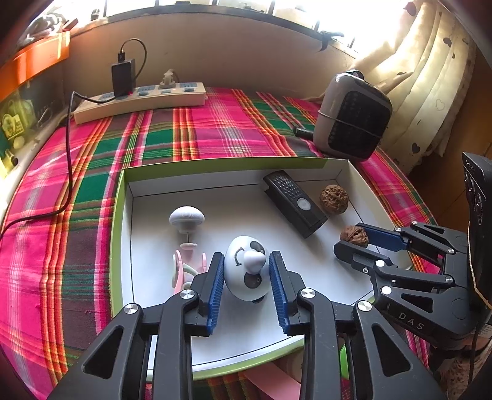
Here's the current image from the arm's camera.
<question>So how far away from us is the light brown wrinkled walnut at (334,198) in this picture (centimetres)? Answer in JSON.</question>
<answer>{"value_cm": 17.2}</answer>
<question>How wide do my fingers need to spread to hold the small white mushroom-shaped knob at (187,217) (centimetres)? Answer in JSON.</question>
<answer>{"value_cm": 2.0}</answer>
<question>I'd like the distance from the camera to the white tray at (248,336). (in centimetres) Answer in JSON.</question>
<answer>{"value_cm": 10.5}</answer>
